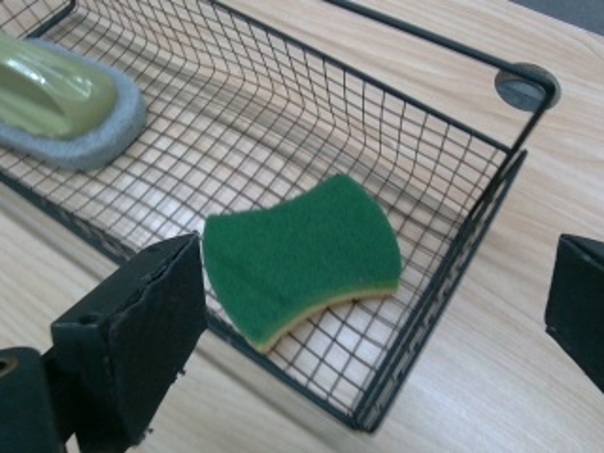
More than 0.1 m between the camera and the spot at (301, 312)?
Yes
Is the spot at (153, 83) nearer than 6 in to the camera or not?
No
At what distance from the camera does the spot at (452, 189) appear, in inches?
10.4 in
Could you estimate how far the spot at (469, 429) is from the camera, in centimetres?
20.3 cm
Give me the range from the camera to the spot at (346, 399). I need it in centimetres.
21.5 cm
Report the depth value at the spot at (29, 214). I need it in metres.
0.283 m
